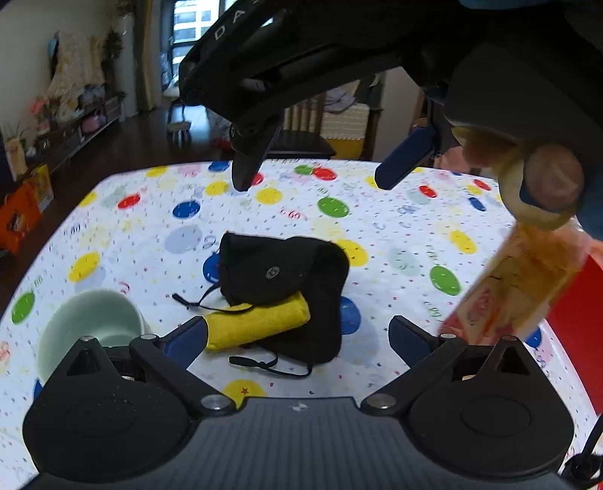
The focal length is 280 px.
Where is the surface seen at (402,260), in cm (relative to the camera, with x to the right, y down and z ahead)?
(12.2, 1.1, 31.7)

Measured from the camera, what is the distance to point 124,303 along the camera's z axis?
0.509 feet

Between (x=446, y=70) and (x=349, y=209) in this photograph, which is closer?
(x=446, y=70)

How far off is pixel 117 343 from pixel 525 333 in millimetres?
312

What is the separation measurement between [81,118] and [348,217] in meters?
3.502

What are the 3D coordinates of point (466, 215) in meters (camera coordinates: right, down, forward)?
(0.282, -0.061, 0.415)

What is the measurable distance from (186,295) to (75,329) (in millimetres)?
118

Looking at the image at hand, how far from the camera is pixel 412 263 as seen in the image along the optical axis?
1.031ft

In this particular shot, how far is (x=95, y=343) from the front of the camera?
7.8cm

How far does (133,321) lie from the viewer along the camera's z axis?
15.9 centimetres

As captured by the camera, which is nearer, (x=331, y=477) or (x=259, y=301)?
(x=331, y=477)

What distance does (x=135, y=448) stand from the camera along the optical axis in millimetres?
40

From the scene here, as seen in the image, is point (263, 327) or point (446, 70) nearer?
point (446, 70)

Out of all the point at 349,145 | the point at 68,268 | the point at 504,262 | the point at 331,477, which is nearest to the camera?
the point at 331,477

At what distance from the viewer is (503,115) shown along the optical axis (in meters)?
0.062

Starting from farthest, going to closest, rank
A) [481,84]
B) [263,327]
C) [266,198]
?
[266,198] → [263,327] → [481,84]

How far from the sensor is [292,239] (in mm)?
275

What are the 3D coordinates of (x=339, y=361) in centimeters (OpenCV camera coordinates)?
(3.3, 9.0, 21.7)

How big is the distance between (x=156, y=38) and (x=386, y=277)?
194.83 inches

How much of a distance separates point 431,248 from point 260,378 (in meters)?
0.265

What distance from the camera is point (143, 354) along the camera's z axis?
0.242 ft

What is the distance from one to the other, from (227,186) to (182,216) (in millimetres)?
95

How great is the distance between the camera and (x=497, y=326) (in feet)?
0.540
